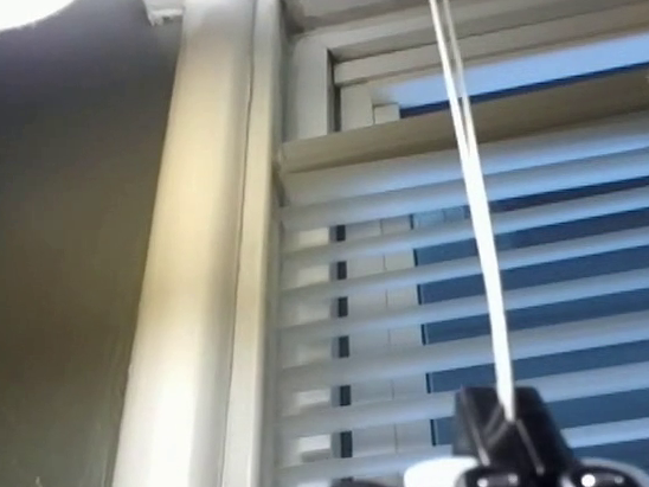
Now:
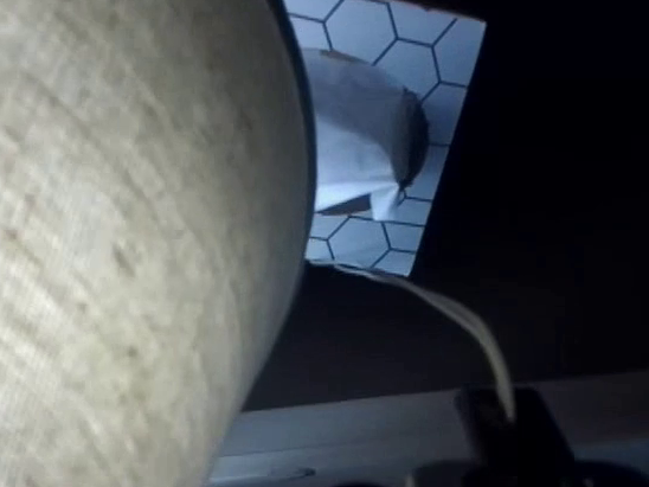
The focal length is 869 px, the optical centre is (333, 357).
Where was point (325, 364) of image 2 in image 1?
out of view
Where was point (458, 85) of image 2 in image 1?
out of view
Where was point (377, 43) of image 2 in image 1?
out of view
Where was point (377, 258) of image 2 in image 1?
out of view
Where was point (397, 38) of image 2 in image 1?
out of view
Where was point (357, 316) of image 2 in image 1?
out of view
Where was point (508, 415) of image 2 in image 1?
on the gripper
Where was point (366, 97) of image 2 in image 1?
out of view
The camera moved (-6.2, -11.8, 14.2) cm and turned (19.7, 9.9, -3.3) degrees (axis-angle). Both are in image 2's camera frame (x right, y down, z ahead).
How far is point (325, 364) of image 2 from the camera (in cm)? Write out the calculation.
Same point in image 1: out of view, so can't triangulate
Estimated depth ≈ 44.0 cm
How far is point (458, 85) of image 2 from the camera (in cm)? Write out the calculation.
Same point in image 1: out of view, so can't triangulate
Estimated depth ≈ 34.3 cm
